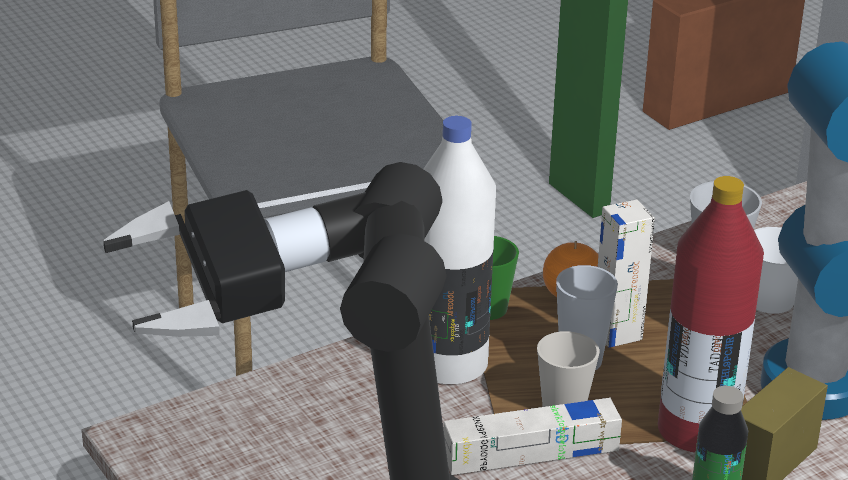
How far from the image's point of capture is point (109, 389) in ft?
10.90

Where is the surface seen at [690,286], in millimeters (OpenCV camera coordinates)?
(271, 47, 1919)

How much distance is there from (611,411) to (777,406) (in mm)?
175

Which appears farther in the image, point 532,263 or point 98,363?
point 532,263

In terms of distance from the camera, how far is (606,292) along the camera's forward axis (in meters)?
2.12

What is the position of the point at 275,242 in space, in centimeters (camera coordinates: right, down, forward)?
(-12.9, 0.2, 163.9)

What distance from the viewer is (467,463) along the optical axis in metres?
1.98

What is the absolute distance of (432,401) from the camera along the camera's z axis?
1.57 metres

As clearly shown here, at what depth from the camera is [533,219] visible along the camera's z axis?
3.82 metres

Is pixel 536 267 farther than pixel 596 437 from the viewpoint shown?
Yes

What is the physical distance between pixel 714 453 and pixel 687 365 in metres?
0.11

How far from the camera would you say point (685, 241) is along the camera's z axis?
192.0 cm

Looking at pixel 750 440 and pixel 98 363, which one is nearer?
pixel 750 440

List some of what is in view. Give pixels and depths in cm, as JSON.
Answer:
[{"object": "cup", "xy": [566, 367], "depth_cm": 201.4}, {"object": "box", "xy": [782, 425], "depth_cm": 193.0}]

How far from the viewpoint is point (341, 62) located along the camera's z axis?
133.26 inches

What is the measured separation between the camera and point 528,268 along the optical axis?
12.030ft

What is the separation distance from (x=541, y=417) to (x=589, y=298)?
155 millimetres

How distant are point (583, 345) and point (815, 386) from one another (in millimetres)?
253
